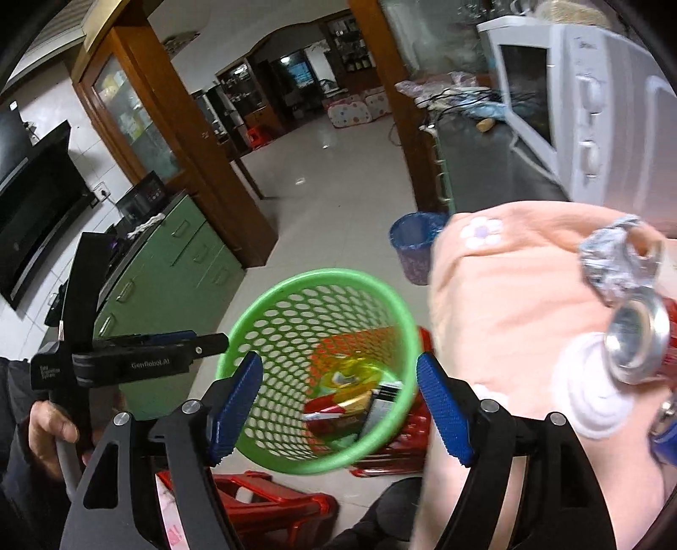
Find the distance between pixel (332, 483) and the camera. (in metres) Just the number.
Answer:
0.75
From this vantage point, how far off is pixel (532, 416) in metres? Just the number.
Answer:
0.13
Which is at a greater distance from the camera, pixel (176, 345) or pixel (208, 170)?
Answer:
pixel (208, 170)
